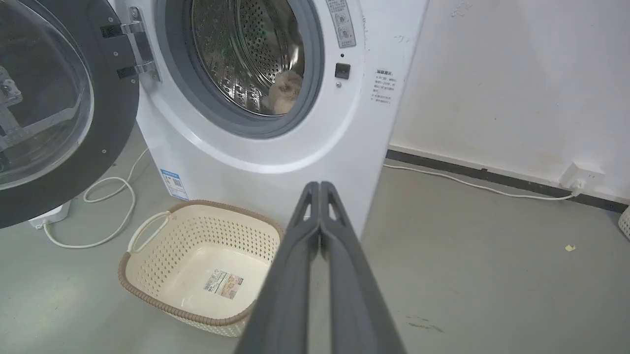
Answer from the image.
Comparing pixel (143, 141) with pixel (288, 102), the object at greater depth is pixel (143, 141).
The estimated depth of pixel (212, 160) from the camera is 595 mm.
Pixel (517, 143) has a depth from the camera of 838 mm.
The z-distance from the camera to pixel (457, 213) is 818 mm.
